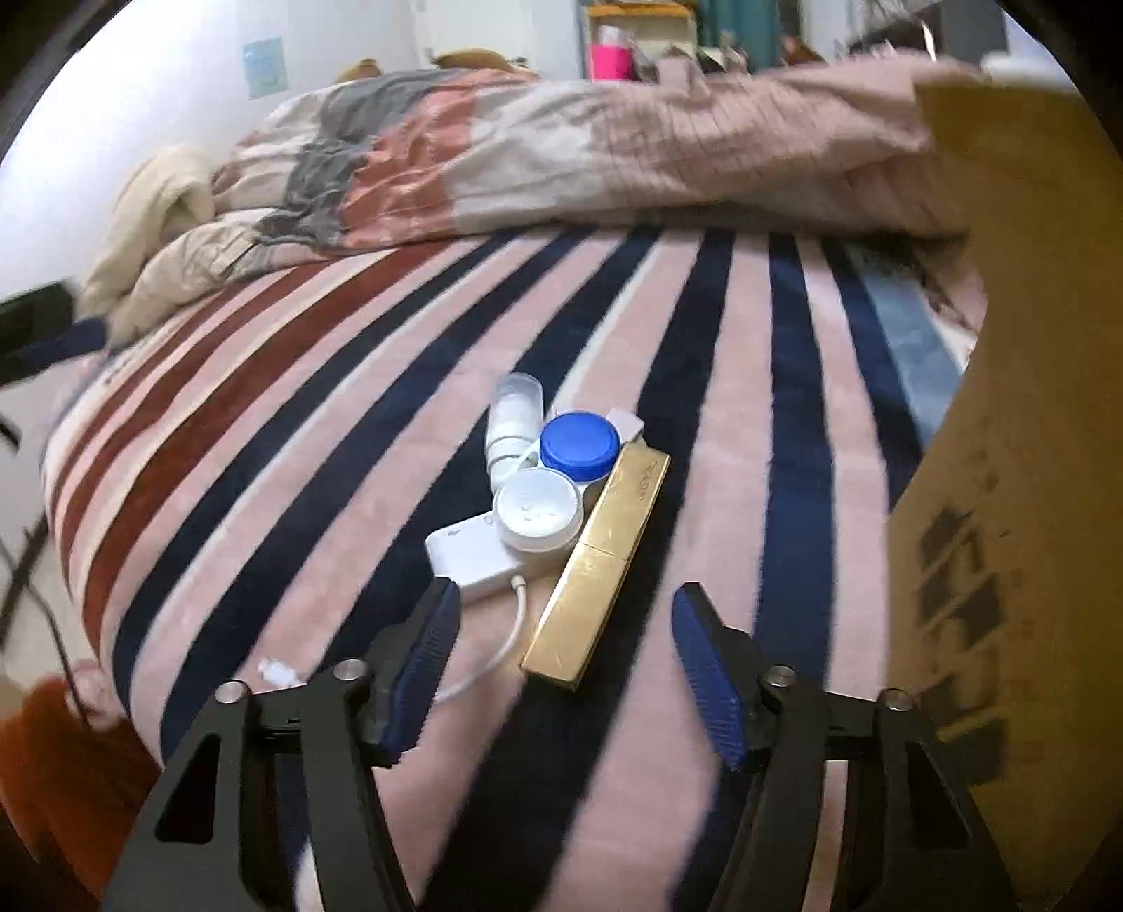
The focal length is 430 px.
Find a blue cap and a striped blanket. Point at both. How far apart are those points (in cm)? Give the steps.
Blue cap: at (579, 445), depth ≈ 15.8 cm
Striped blanket: at (251, 479), depth ≈ 19.4 cm
Gap across the image ≈ 17.6 cm
Depth gap = 19.4 - 15.8 = 3.6 cm
Distance = √(gap across the image² + depth gap²) = √(17.6² + 3.6²) = 18.0 cm
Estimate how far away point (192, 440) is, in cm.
22.3
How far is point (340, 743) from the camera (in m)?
0.054
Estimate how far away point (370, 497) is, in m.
0.181
